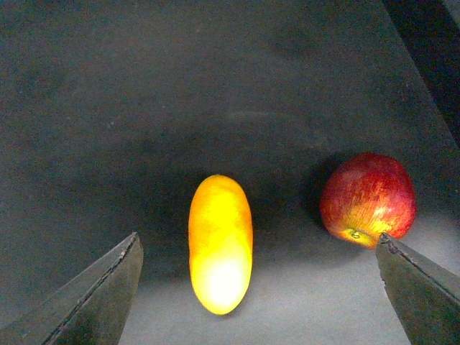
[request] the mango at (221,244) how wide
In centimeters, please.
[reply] roughly 5.2 centimeters
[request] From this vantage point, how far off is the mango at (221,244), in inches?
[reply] roughly 8.7 inches
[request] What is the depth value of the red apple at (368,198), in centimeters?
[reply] roughly 22.3 centimeters
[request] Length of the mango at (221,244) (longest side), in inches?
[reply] roughly 4.5 inches
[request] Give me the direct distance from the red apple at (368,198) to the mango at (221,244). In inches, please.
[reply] roughly 4.7 inches
